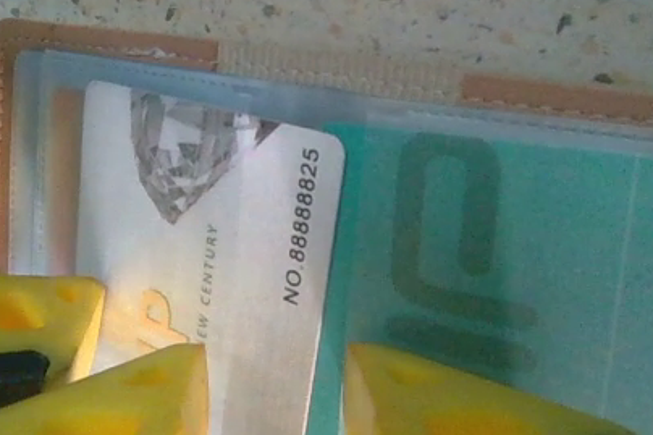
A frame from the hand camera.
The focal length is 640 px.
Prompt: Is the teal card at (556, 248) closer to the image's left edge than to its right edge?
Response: no

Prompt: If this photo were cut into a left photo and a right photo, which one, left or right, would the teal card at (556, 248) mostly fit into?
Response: right

